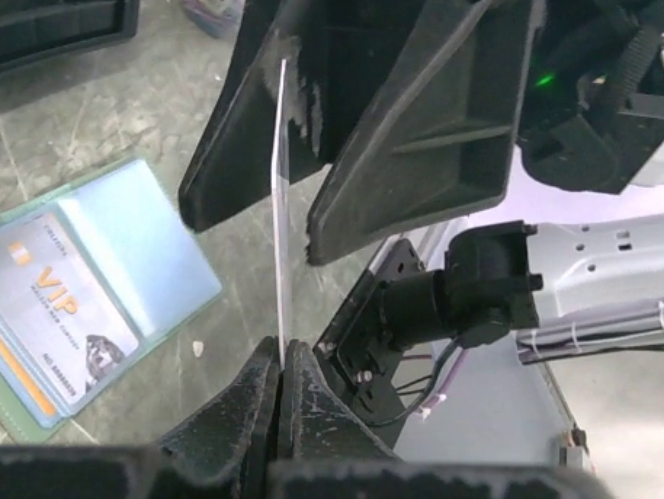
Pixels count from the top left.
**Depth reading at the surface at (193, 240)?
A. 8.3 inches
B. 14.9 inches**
B

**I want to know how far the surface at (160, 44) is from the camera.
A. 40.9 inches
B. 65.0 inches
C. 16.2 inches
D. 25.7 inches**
C

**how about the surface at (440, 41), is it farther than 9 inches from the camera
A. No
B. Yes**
A

